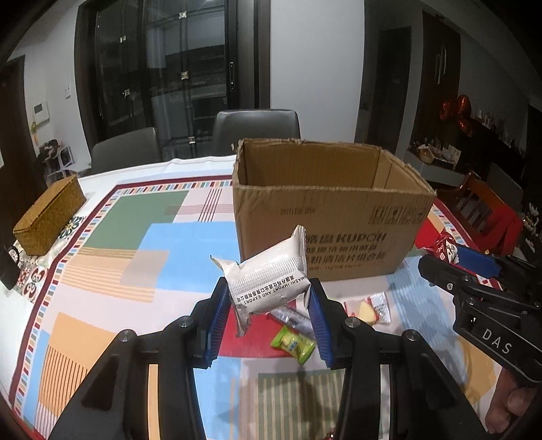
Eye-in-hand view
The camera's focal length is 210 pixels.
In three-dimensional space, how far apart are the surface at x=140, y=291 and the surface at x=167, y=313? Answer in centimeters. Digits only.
6.3
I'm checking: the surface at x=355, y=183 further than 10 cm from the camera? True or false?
true
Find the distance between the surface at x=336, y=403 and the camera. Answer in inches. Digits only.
6.1
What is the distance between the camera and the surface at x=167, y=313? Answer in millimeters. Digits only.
236
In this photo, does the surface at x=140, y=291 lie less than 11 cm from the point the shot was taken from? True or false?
false
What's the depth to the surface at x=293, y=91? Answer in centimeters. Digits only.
107.7
